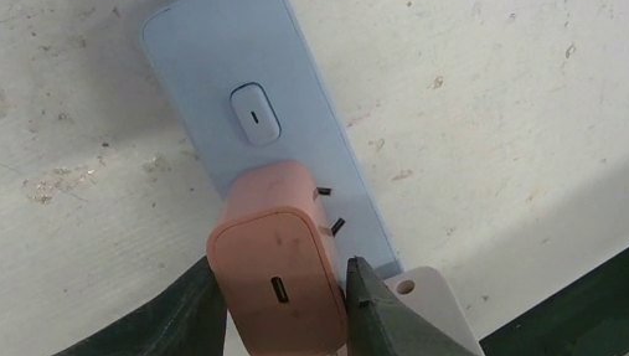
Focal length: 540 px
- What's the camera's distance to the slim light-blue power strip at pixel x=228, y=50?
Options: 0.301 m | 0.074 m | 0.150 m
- 0.150 m
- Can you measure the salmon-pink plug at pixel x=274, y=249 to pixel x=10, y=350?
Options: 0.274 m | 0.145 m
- 0.145 m
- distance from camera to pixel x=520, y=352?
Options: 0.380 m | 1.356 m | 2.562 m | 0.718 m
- 0.380 m
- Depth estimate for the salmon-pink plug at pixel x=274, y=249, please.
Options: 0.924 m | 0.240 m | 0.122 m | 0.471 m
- 0.122 m
